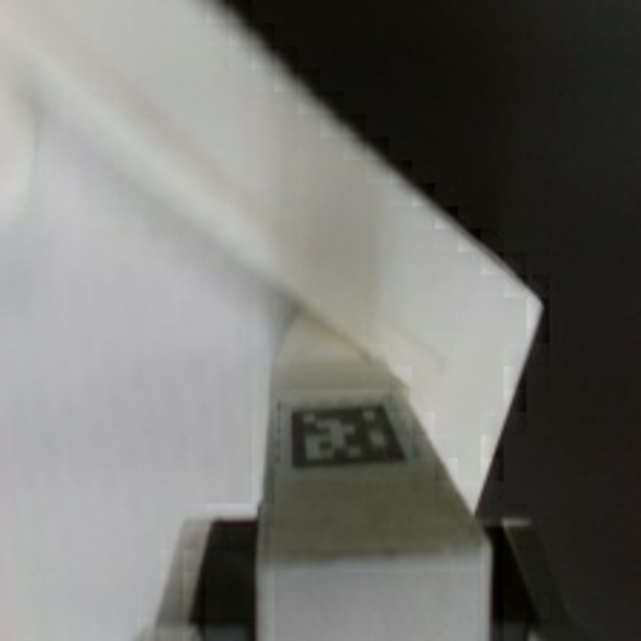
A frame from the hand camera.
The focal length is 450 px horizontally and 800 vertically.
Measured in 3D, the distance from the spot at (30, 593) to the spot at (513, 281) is 0.177 m.
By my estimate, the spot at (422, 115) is 0.144 m from the camera.
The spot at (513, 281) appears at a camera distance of 0.125 m.
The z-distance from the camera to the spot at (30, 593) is 0.166 m.
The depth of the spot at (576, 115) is 0.145 m.
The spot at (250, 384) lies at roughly 0.156 m from the camera.
